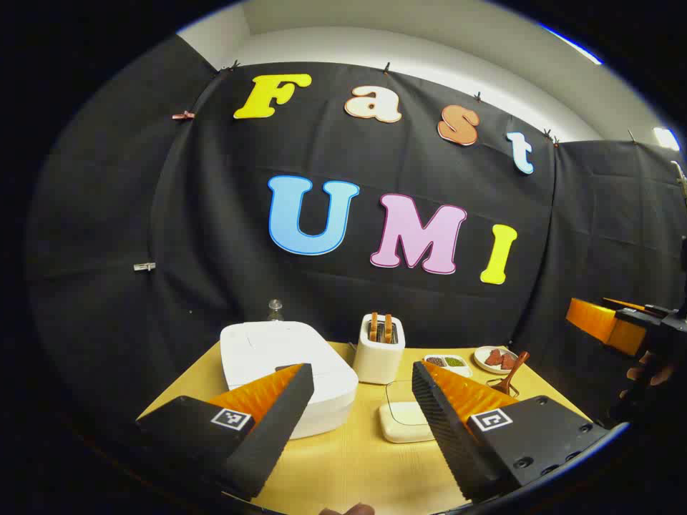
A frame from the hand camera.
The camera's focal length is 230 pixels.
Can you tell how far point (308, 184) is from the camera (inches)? Depth: 31.0 in.
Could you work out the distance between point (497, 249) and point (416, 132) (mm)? approx 616 mm
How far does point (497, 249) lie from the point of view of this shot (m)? It's about 0.758 m away.
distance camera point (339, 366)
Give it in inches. It's about 15.2 in away.
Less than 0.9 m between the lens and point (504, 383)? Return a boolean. True
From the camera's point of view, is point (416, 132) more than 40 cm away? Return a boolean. True
